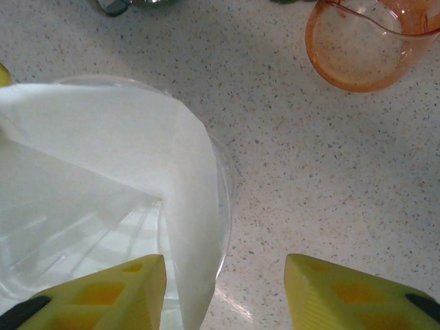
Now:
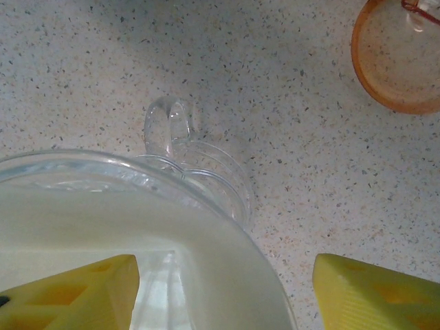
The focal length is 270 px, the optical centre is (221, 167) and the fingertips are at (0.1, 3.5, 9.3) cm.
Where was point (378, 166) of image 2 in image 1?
[341, 139]
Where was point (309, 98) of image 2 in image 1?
[277, 87]
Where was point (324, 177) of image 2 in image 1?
[296, 152]
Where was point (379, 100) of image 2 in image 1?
[336, 85]
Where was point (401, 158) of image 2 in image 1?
[359, 132]
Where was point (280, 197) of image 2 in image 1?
[259, 172]
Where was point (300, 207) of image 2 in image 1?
[277, 179]
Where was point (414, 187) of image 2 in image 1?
[374, 155]
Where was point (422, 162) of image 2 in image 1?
[378, 134]
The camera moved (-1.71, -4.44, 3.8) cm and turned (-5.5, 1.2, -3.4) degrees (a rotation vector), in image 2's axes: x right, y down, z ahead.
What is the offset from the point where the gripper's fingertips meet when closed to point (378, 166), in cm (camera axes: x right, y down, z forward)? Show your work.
Same point in image 1: (341, 139)
Lens distortion: small
Corrected for the turn = (341, 139) rotated by (5.5, -1.2, 3.4) degrees = (338, 120)
Disparity in y = 120 - 166 = -46 px
Pixels from centre = 120 - 167 = -47 px
Depth = (focal length * move down - pixels from centre * move ahead) / disparity = (270 * (-4.44) - (-47) * 3.8) / (-46) = (-1198.8 - (-178.6)) / (-46) = -1020.2 / (-46) = 22.2 cm
Right of the camera: about 13.1 cm
Down from the camera: about -0.1 cm
From the fingertips = (right, down, depth) - fingertips = (13.1, -0.1, 22.2) - (0.1, 3.5, 9.3) = (13.0, -3.6, 12.9) cm
Would the fingertips close on that exact spot? no
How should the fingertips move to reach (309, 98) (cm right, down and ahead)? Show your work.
Same point in image 1: (277, 87)
Lens distortion: small
Corrected for the turn = (277, 87) rotated by (5.5, -1.2, 3.4) degrees = (278, 62)
Disparity in y = 62 - 98 = -36 px
Pixels from centre = 62 - 167 = -105 px
Depth = (focal length * move down - pixels from centre * move ahead) / disparity = (270 * (-4.44) - (-105) * 3.8) / (-36) = (-1198.8 - (-399)) / (-36) = -799.8 / (-36) = 22.2 cm
Right of the camera = (x - centre x) * depth / focal length = (309 - 221) * 22.2 / 270 = 7.2 cm
Down from the camera = (y - centre y) * depth / focal length = (98 - 167) * 22.2 / 270 = -5.7 cm
From the fingertips = (right, down, depth) - fingertips = (7.2, -5.7, 22.2) - (0.1, 3.5, 9.3) = (7.1, -9.2, 12.9) cm
Would the fingertips close on that exact spot? no
